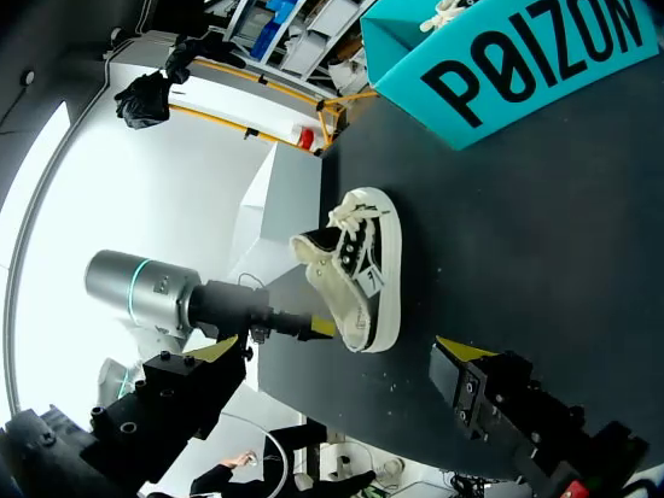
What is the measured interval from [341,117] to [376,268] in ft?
7.48

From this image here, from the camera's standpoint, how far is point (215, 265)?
171.5cm

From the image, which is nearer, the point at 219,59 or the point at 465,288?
the point at 465,288

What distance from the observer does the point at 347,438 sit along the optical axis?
1.31 m

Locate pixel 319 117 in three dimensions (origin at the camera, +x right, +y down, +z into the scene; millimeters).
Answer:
(-130, -1277, 2247)

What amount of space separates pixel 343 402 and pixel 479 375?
392 millimetres

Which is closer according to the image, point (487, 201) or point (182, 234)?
point (487, 201)

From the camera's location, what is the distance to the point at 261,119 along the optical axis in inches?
86.91

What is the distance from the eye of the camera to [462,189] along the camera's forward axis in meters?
0.29

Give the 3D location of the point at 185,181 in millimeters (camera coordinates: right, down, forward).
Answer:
(-1134, -525, 1693)

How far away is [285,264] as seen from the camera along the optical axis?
2.152 ft

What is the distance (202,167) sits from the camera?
5.858ft

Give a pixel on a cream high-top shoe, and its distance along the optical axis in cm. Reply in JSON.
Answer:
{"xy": [362, 269], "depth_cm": 32.5}

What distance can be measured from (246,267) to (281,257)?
0.13 metres

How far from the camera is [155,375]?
0.06 meters

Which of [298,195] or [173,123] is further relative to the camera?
[173,123]

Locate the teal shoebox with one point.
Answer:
(531, 53)

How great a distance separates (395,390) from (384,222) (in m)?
0.23

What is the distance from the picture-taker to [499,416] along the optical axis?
45 mm
